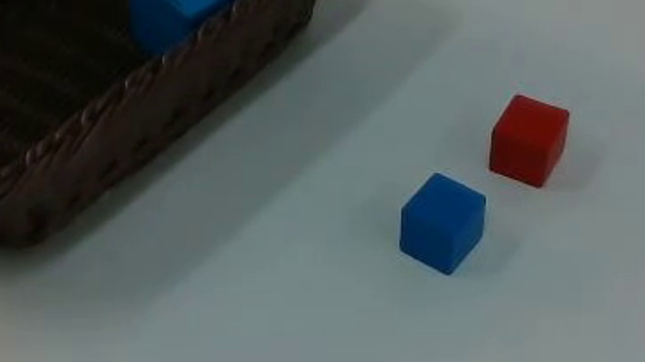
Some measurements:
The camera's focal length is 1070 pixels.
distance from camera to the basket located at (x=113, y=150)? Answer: The basket located at (x=113, y=150) sits about 50.3 centimeters away.
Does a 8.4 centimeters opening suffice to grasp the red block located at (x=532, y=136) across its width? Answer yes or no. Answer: yes
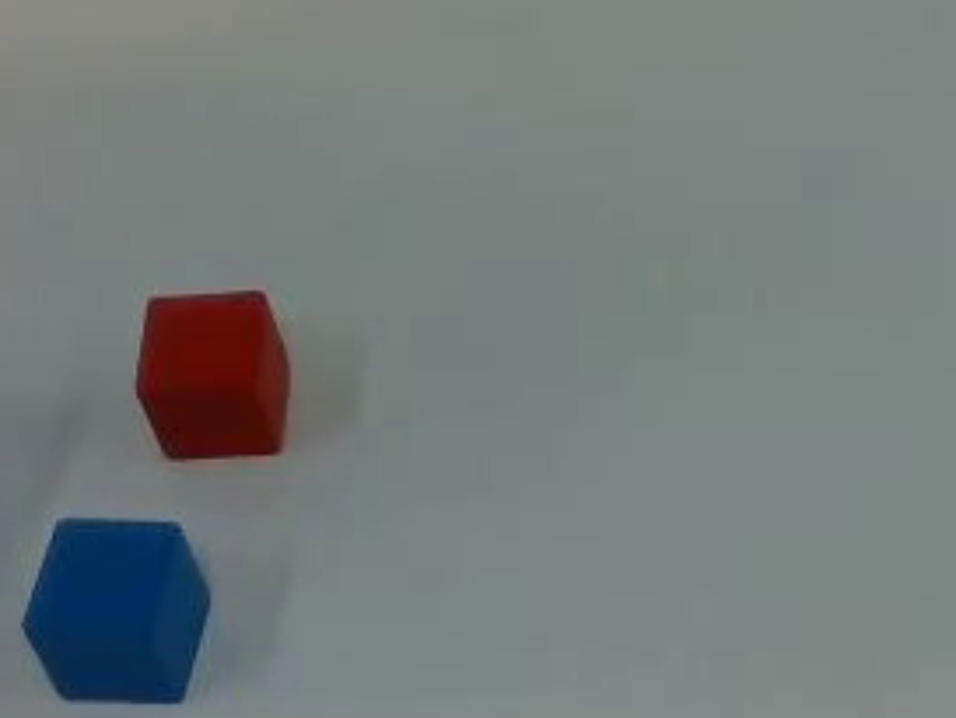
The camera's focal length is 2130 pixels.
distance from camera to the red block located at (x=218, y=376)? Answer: The red block located at (x=218, y=376) sits about 50.4 centimeters away.
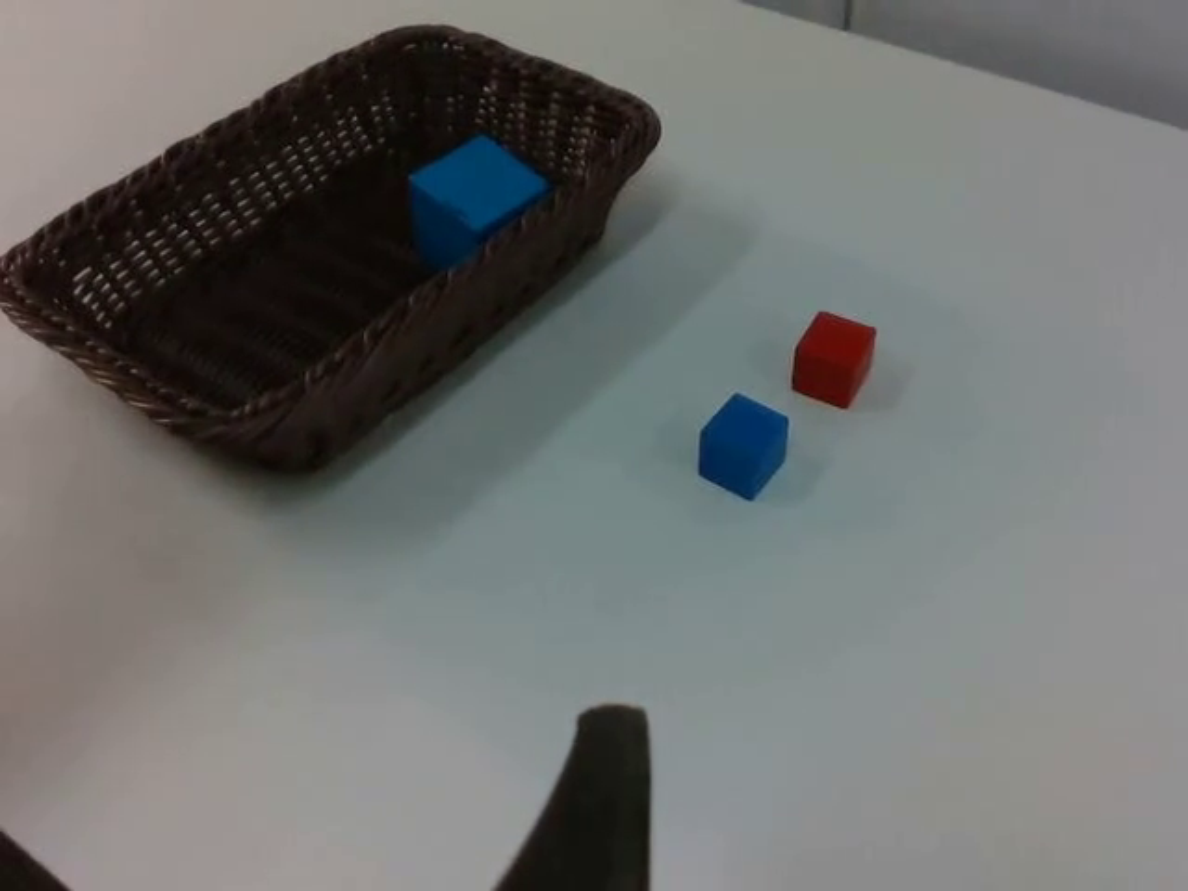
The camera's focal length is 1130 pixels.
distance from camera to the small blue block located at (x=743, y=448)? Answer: The small blue block located at (x=743, y=448) sits about 48.2 centimeters away.
